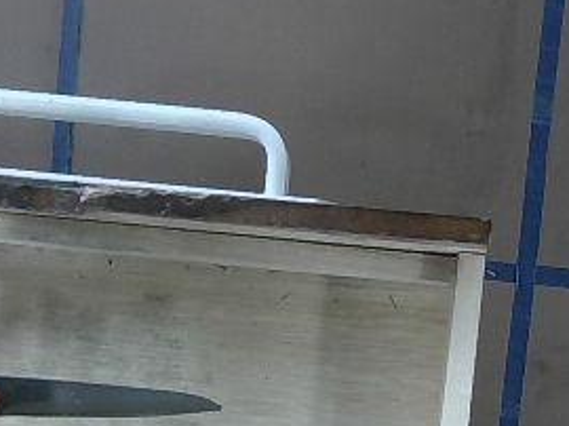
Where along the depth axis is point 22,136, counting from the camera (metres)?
The depth is 0.529 metres.

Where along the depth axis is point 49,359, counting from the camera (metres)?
The depth is 0.396 metres.

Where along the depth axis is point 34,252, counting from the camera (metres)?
The depth is 0.402 metres.

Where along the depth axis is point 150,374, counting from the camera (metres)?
The depth is 0.388 metres.

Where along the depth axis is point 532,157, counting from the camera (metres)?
The depth is 0.488 metres.

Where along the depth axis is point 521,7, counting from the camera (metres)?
The depth is 0.490 metres.

